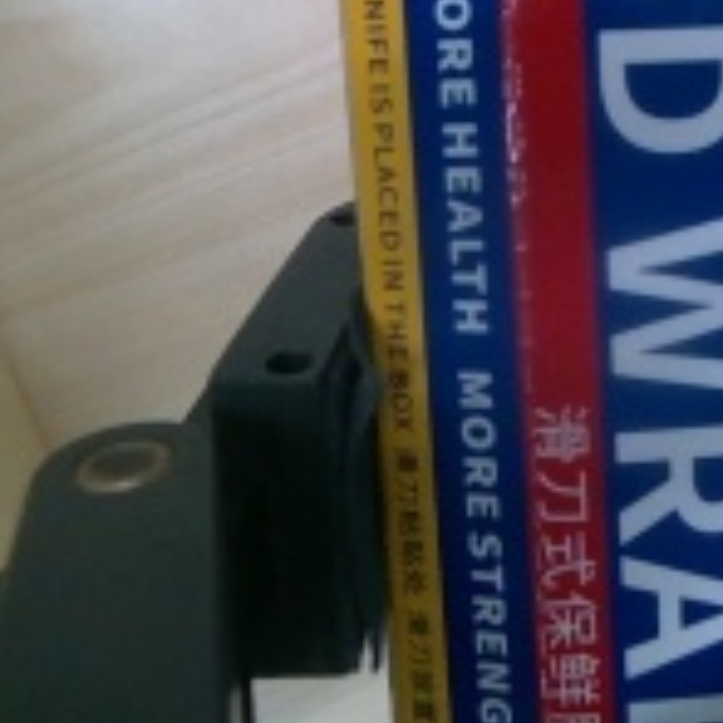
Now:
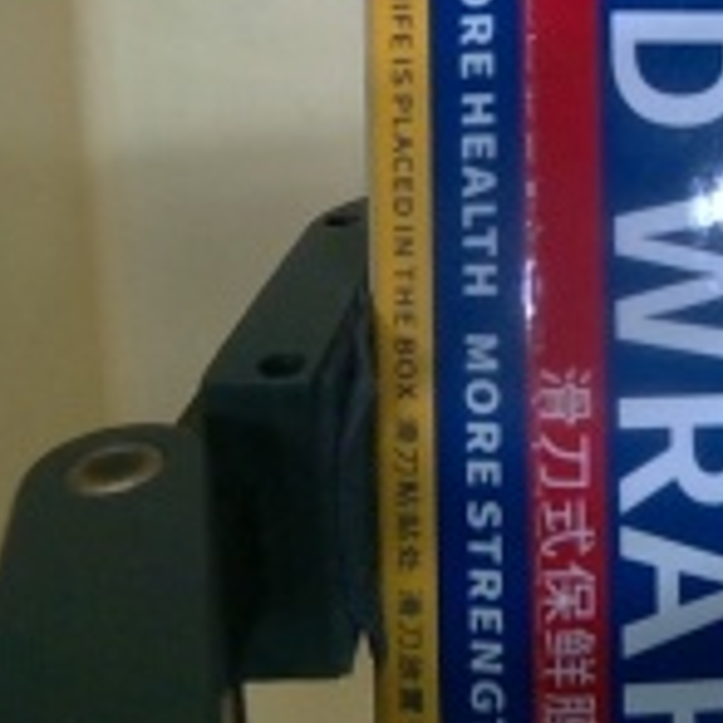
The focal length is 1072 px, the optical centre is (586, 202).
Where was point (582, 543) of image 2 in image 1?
moved
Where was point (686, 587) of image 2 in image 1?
moved
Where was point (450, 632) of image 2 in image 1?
moved
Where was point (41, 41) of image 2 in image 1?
out of view
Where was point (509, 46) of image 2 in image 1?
moved
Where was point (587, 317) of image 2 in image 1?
moved
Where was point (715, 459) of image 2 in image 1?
moved
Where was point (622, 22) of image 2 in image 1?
moved
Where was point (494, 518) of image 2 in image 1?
moved
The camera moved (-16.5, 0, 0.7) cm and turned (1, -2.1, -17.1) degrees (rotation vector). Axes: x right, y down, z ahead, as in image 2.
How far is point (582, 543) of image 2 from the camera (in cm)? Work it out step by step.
Same point in image 1: it moved, so can't triangulate
Depth by eye ≈ 7.9 cm
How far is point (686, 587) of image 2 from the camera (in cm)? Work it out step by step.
Same point in image 1: it moved, so can't triangulate
Depth by eye ≈ 7.9 cm
